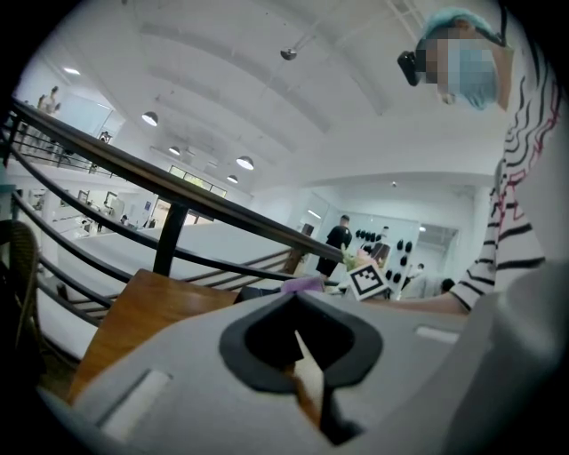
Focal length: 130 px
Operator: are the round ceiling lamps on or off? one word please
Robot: on
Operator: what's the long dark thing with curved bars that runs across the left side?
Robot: it's a railing.
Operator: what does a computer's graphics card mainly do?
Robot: it does the calculations needed to draw images and video on the screen.
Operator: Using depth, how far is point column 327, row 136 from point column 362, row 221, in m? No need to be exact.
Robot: Approx. 3.1 m
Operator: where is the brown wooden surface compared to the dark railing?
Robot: the brown wooden surface is next to the railing, on the left side of the photo.
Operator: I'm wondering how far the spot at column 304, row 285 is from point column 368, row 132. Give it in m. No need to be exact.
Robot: Approx. 3.2 m
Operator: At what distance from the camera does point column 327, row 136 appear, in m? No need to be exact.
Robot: Approx. 3.3 m
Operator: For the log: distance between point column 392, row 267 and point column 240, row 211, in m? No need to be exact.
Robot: Approx. 4.4 m
